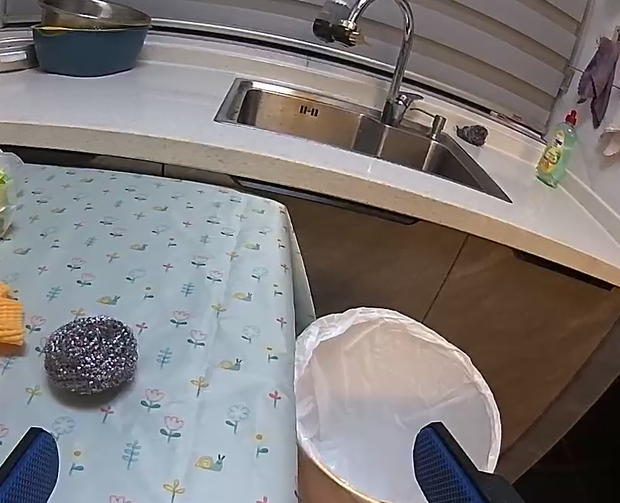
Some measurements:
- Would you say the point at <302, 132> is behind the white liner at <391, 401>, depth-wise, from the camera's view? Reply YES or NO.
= YES
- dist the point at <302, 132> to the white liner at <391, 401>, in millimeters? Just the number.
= 749
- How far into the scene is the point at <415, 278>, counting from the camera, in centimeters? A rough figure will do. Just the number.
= 78
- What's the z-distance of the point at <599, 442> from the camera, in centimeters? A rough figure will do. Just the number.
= 82
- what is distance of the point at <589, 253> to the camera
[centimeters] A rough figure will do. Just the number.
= 75
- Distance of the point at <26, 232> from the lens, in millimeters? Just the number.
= 448
